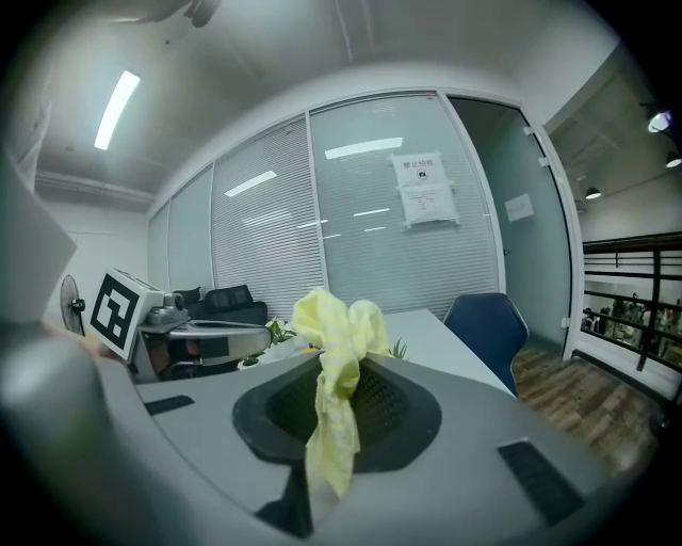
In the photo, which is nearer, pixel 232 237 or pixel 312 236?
pixel 312 236

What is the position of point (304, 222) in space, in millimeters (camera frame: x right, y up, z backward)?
(-237, 332, -1059)

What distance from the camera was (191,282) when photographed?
54.63 inches

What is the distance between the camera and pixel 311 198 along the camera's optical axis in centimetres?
104.6

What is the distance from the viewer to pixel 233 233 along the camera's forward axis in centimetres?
121.8

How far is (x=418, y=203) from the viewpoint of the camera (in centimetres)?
87.4

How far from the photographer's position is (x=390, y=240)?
93.5cm

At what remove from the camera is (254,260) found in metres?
1.164

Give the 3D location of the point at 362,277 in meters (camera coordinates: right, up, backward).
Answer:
(0.147, -0.043, -0.980)

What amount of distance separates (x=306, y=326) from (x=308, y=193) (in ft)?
3.708

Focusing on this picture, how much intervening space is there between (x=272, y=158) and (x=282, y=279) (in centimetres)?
102.3

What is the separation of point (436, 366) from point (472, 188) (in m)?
1.085

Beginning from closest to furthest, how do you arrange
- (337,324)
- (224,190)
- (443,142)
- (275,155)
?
(337,324) < (443,142) < (275,155) < (224,190)

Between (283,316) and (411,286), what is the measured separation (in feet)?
2.921

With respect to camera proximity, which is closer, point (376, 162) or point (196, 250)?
point (376, 162)

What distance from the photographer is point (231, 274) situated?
48.48 inches

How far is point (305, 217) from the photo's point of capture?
1.057m
